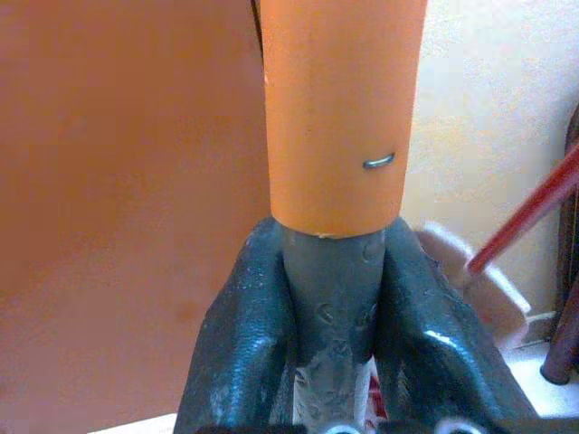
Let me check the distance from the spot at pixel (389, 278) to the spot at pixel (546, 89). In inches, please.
Just about 26.2 inches.

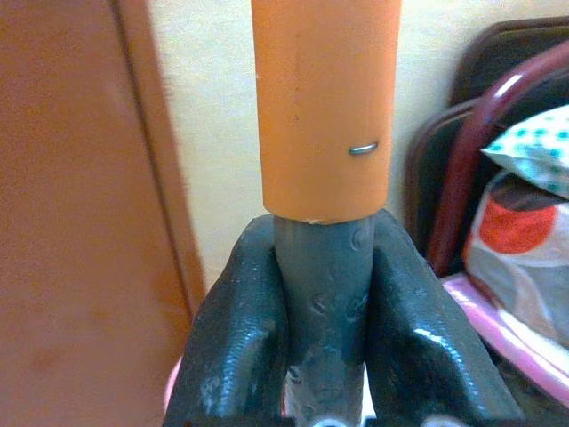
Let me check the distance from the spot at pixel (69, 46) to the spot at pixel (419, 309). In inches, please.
Just about 19.6 inches.

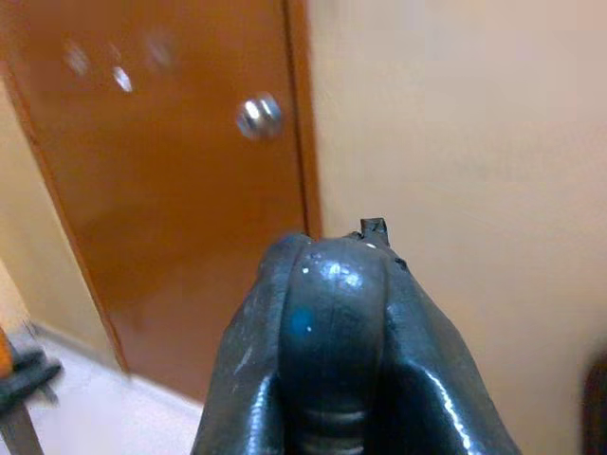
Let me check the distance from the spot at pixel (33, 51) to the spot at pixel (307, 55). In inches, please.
Just about 27.6 inches.

